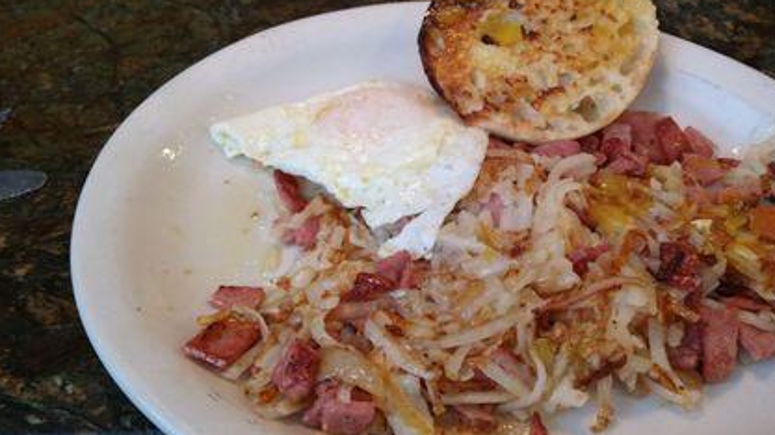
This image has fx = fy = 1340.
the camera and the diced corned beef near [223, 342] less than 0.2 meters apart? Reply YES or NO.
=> NO
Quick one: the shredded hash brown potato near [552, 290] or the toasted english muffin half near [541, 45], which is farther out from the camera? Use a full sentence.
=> Comparing the shredded hash brown potato near [552, 290] and the toasted english muffin half near [541, 45], the more distant object is the toasted english muffin half.
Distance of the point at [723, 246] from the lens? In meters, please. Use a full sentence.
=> From where the picture was taken, the point at [723, 246] is about 0.458 meters away.
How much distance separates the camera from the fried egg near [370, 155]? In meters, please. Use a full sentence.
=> From where the picture was taken, the fried egg near [370, 155] is about 0.489 meters away.
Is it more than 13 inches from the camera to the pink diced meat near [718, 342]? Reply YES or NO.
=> YES
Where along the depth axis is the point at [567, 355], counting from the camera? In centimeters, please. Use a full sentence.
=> The distance from the camera to the point at [567, 355] is 43.1 centimeters.
